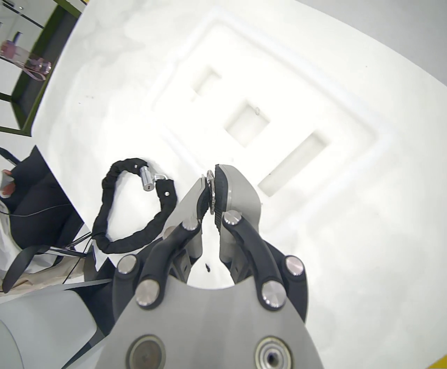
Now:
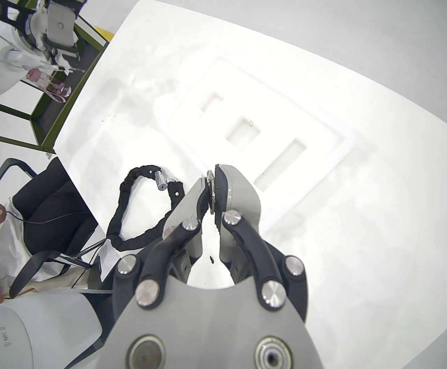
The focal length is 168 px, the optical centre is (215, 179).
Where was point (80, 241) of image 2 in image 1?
[70, 233]
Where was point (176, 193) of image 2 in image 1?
[166, 193]
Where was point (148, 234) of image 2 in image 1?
[135, 236]
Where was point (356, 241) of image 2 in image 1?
[375, 257]
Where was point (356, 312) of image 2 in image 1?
[365, 330]
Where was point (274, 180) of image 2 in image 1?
[284, 185]
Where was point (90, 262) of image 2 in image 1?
[85, 251]
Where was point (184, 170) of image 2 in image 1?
[175, 165]
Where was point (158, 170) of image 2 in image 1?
[144, 165]
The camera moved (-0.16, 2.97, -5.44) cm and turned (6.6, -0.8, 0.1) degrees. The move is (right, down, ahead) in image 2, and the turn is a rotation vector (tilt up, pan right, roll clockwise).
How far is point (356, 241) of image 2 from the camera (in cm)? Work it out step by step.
In image 1: (375, 257)
Lens distortion: too large to triangulate
Depth by eye ≈ 24.1 cm
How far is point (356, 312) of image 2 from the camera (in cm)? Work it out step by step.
In image 1: (365, 330)
Lens distortion: too large to triangulate
Depth by eye ≈ 23.0 cm
